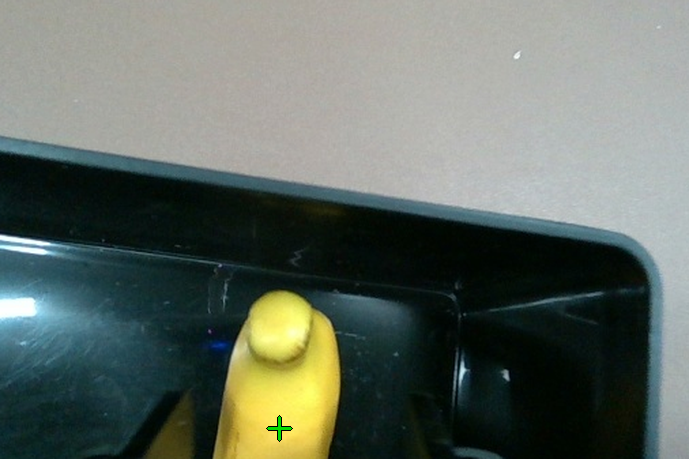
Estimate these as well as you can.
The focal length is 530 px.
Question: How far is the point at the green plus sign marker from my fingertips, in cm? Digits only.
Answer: 1.8

